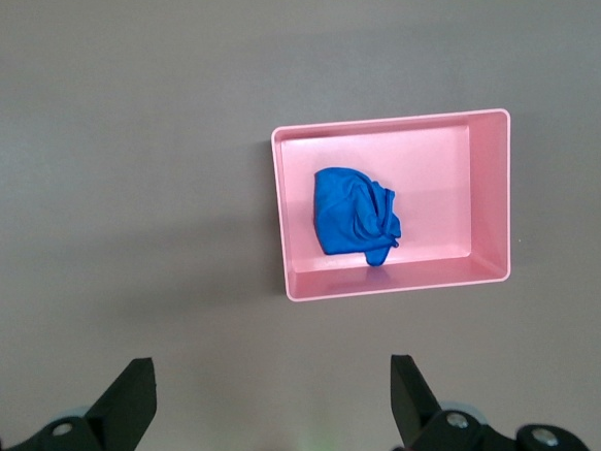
[INFO] point (227, 173) depth (from camera) (metres): 0.62
[INFO] true distance point (447, 320) to point (312, 186) (metres): 0.32
[INFO] point (106, 315) depth from viewpoint (metres): 0.65
[INFO] distance point (394, 91) to point (212, 196) (metres): 0.32
[INFO] point (312, 186) z-depth (metres): 0.63
[INFO] point (447, 320) depth from viewpoint (metres): 0.68
